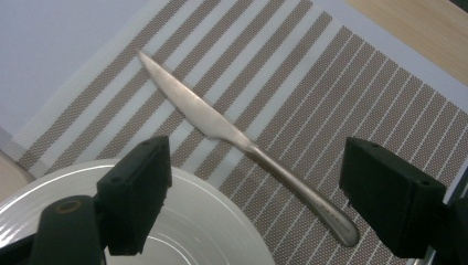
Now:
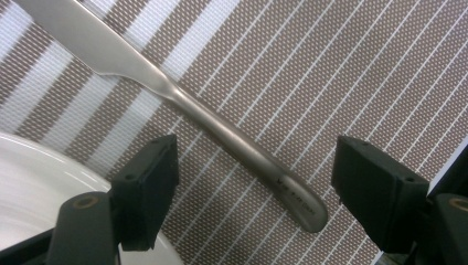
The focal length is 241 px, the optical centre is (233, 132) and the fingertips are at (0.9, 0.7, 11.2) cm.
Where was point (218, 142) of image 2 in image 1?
[280, 180]
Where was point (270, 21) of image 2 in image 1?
[311, 102]
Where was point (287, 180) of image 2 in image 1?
[327, 206]
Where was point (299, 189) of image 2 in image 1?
[337, 213]
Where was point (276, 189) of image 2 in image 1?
[320, 213]
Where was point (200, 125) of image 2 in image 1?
[268, 168]
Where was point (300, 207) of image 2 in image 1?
[338, 226]
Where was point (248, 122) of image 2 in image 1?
[298, 167]
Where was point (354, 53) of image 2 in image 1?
[368, 117]
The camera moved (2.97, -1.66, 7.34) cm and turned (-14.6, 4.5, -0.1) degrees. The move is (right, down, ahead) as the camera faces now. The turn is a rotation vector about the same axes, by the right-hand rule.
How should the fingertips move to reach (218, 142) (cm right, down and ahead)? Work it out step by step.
Same point in image 1: (280, 180)
Lens distortion: small
Without the rotation = (280, 180) rotated by (14.6, -4.5, 0.1) degrees = (260, 118)
Shift in x = 260 - 218 = 42 px
Pixels from centre = 260 - 233 = 27 px
Depth = (focal length * move right - pixels from centre * move ahead) / shift = (241 * 2.97 - 27 * 7.34) / 42 = (715.77 - 198.18) / 42 = 517.59 / 42 = 12.3 cm
Right of the camera = (x - centre x) * depth / focal length = (218 - 233) * 12.3 / 241 = -0.8 cm
Down from the camera = (y - centre y) * depth / focal length = (142 - 132) * 12.3 / 241 = 0.5 cm
Offset = (right, down, depth) - fingertips = (-0.8, 0.5, 12.3) - (0.9, 0.7, 11.2) = (-1.7, -0.2, 1.1) cm
Would the fingertips close on that exact spot? maybe
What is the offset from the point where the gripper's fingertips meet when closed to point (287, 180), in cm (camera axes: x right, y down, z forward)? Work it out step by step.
Same point in image 1: (327, 206)
Lens distortion: small
Without the rotation = (327, 206) rotated by (14.6, -4.5, 0.1) degrees = (302, 141)
Shift in y = 141 - 180 = -39 px
Pixels from centre = 141 - 132 = 9 px
Depth = (focal length * move down - pixels from centre * move ahead) / shift = (241 * (-1.66) - 9 * 7.34) / (-39) = (-400.06 - 66.06) / (-39) = -466.12 / (-39) = 12.0 cm
Right of the camera = (x - centre x) * depth / focal length = (287 - 233) * 12.0 / 241 = 2.7 cm
Down from the camera = (y - centre y) * depth / focal length = (180 - 132) * 12.0 / 241 = 2.4 cm
Offset = (right, down, depth) - fingertips = (2.7, 2.4, 12.0) - (0.9, 0.7, 11.2) = (1.8, 1.7, 0.8) cm
Would the fingertips close on that exact spot? no
